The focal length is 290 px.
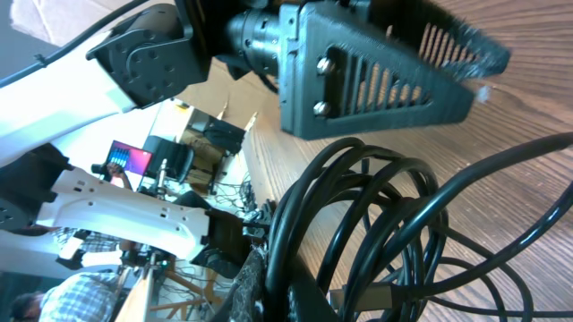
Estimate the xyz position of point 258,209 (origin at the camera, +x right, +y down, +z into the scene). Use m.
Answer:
(-0.061, 0.119, 0.692)

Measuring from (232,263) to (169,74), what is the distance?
0.308 metres

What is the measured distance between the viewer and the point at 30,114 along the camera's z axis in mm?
257

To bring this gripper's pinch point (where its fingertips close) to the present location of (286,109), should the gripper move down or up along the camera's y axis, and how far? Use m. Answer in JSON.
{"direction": "up", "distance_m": 0.061}

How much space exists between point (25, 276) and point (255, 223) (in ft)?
13.271

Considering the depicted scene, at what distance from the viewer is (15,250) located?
313.4 centimetres

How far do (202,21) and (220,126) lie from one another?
370.3cm

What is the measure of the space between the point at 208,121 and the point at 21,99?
3893mm

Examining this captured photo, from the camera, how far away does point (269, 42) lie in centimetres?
19.7

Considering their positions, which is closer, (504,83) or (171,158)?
(504,83)

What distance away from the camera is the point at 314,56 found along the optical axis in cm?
13.0

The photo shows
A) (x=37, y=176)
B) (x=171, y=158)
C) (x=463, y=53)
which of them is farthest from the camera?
(x=171, y=158)

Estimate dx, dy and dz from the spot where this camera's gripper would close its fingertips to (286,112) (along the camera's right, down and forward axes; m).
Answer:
(0.001, -0.060, 0.058)

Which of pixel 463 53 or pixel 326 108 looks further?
pixel 463 53

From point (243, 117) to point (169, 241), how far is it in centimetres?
61.7

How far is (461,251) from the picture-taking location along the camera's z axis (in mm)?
277

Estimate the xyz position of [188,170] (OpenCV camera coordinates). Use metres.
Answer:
(-1.259, 0.142, 3.829)

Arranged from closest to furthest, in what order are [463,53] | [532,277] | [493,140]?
[463,53], [532,277], [493,140]

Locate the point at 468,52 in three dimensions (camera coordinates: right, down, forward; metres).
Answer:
(0.120, -0.070, 0.186)

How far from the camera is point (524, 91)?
281 millimetres

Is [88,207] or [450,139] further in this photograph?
[88,207]

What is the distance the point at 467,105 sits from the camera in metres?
0.115

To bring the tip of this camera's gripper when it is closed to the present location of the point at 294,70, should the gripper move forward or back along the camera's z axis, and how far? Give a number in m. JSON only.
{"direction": "forward", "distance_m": 0.046}

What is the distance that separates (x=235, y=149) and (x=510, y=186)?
3.735 m

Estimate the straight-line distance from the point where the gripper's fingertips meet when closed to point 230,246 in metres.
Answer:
0.362

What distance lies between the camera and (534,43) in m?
0.290

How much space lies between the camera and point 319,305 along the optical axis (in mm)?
61
